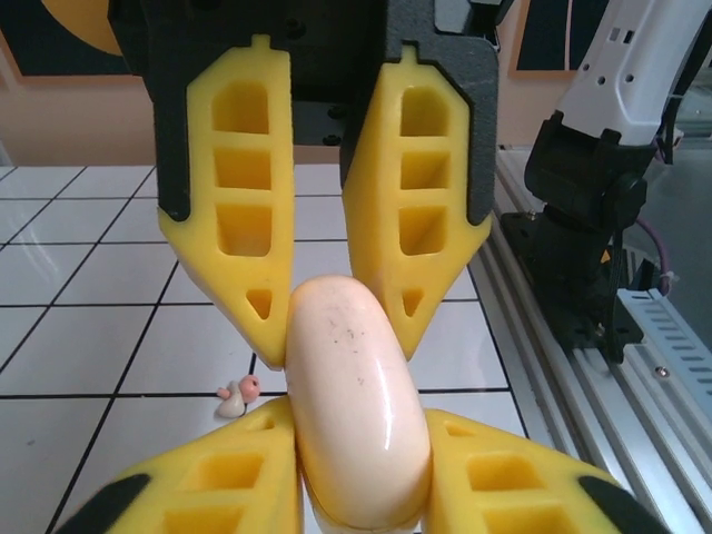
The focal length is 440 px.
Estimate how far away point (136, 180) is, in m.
0.599
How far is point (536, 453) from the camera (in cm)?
7.0
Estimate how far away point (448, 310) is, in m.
0.399
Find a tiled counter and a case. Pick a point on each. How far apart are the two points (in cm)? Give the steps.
Tiled counter: at (90, 256), depth ≈ 46.5 cm
Case: at (356, 379), depth ≈ 7.3 cm
Difference across the image ≈ 28.2 cm
Depth difference = 46.5 − 7.3 = 39.2 cm
Total distance = √(difference across the image² + depth difference²) = √(28.2² + 39.2²) = 48.3 cm
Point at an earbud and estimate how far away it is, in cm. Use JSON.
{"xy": [236, 394], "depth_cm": 32.7}
